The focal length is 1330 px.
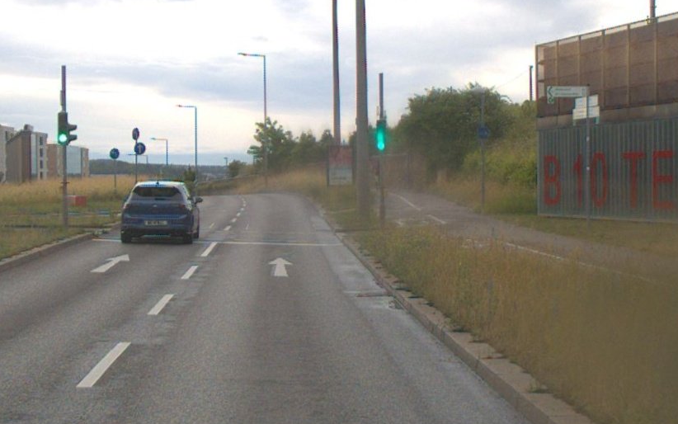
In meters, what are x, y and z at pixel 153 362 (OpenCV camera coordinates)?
(-1.60, 1.24, 11.50)

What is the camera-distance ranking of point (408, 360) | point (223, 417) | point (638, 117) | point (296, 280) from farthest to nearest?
point (638, 117), point (296, 280), point (408, 360), point (223, 417)

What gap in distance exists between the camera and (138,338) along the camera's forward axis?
13.1 m

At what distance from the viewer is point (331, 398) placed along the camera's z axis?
973 centimetres

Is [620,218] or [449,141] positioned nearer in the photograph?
[620,218]

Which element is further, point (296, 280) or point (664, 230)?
point (664, 230)

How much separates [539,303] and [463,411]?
3352 millimetres

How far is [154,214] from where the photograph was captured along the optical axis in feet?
102

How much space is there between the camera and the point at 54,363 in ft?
37.2

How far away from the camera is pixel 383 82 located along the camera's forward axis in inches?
1448

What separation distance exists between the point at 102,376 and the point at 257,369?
1.32m

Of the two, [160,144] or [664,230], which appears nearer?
[664,230]

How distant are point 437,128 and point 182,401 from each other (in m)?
61.1

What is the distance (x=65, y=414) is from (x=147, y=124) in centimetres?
5962

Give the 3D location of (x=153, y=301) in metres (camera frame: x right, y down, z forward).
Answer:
(-2.43, 1.12, 17.30)

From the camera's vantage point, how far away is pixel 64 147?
36264 millimetres

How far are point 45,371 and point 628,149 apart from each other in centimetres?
2896

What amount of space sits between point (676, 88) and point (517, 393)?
2684 centimetres

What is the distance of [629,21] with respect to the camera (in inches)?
1472

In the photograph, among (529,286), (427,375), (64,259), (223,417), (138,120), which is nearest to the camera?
(223,417)

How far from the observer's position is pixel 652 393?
8.88 meters

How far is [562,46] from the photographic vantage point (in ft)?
138

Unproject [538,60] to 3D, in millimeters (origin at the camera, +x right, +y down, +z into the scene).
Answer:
(6337, -4607, 42930)
